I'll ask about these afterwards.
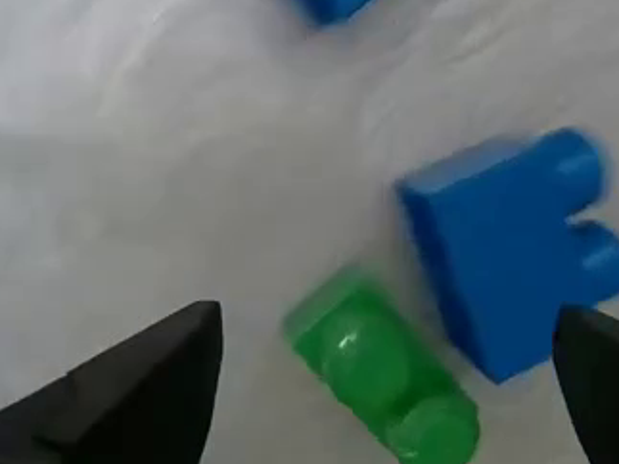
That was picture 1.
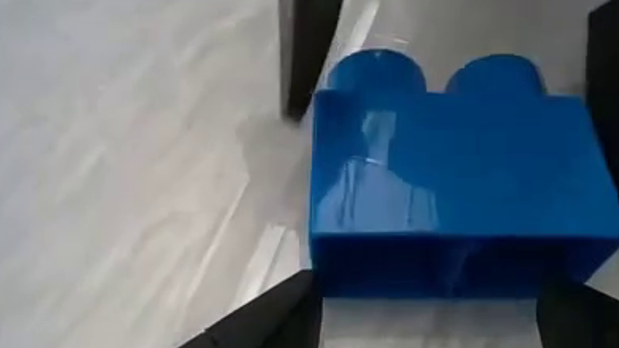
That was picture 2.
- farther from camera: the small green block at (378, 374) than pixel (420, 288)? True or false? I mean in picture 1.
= false
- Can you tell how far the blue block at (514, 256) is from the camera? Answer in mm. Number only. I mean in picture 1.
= 181
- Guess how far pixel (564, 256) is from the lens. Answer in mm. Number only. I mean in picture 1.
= 184
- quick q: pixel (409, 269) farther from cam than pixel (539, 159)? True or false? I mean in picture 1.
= true
